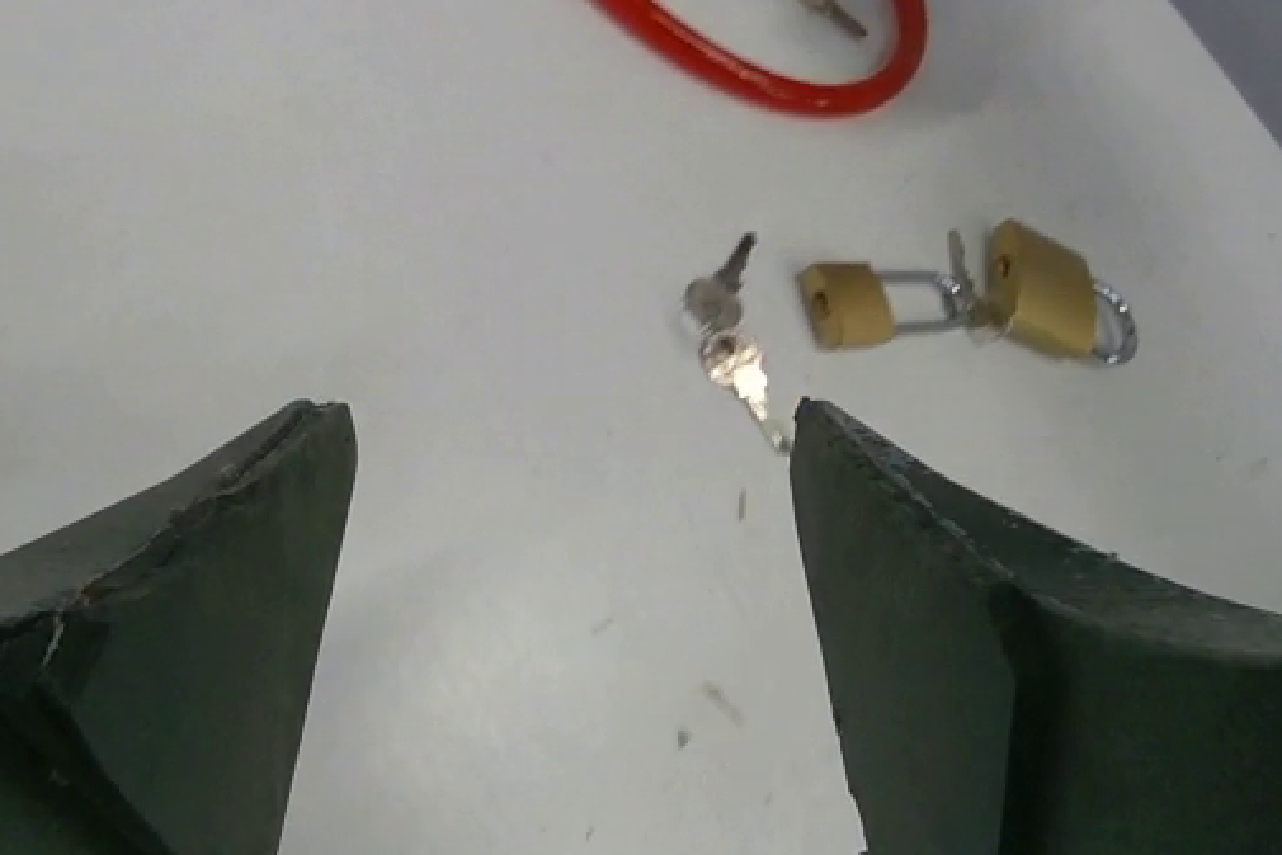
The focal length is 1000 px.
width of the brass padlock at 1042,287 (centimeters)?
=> 4.4 centimeters
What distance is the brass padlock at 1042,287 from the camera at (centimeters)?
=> 38.0 centimeters
